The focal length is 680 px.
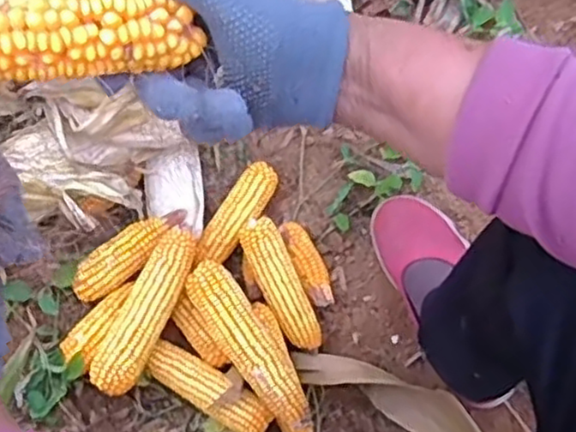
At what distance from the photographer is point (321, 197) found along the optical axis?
835 mm

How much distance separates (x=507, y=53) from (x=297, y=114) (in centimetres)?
10.8

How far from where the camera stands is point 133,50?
0.315m

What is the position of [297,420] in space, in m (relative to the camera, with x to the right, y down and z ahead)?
(0.008, 0.214, 0.717)

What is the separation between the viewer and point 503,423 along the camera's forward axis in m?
0.781

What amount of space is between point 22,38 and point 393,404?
2.065 feet

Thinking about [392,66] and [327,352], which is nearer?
[392,66]

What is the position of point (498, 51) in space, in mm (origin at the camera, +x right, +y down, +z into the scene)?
(102, -81, 343)

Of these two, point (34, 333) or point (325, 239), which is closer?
point (34, 333)

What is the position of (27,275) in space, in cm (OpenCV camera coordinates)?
(-28.9, 6.5, 72.8)

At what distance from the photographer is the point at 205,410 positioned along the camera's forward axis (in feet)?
2.433

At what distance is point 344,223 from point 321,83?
1.598 feet

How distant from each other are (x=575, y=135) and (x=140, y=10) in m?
0.212

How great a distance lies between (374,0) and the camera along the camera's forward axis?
799 millimetres

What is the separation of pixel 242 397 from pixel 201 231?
198 millimetres

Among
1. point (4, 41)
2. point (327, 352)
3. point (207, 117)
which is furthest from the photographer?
point (327, 352)

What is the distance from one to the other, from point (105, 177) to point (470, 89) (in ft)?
1.586

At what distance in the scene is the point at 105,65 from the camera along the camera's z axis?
1.022 feet

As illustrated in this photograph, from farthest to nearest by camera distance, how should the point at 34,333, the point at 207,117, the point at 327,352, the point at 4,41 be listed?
the point at 327,352 → the point at 34,333 → the point at 207,117 → the point at 4,41

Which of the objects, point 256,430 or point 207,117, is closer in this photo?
point 207,117

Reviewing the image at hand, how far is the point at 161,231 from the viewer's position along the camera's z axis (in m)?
0.752

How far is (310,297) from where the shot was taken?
0.795 meters

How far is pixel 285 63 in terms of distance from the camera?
0.340 m
